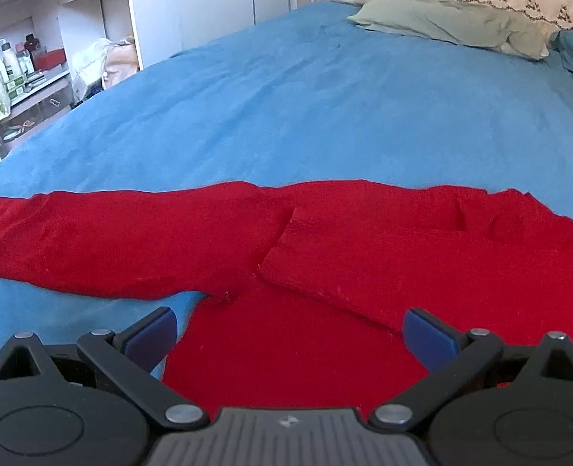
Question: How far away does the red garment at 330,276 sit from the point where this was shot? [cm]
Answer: 28 centimetres

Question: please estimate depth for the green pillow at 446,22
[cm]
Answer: 103 centimetres

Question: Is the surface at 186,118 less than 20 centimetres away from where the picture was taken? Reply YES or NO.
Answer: NO

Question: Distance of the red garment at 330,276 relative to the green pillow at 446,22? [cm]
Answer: 122 centimetres

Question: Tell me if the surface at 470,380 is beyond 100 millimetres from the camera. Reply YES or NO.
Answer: NO

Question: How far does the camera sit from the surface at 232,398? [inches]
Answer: 8 inches

